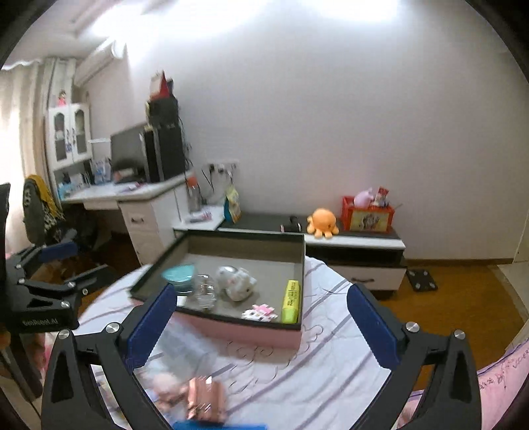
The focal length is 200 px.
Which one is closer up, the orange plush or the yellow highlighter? yellow highlighter
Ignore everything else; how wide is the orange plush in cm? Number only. 16.0
